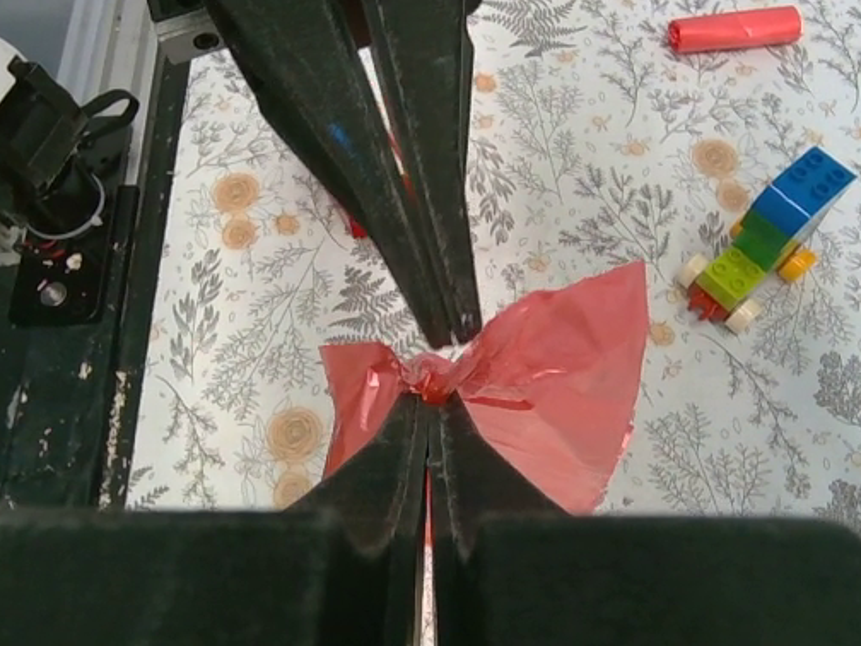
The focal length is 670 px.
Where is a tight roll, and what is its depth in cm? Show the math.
Location: (767, 26)
Opposite edges: (670, 37), (799, 23)
Size in pixels = √((799 − 670)² + (37 − 23)²) = 130 px
Physical size ≈ 12.0 cm
Depth = focal length × physical size ÷ size in pixels = 670 × 12.0 ÷ 130 = 61.8 cm
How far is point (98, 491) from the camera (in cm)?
47.0
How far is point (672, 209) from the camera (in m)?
0.545
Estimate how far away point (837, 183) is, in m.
0.401
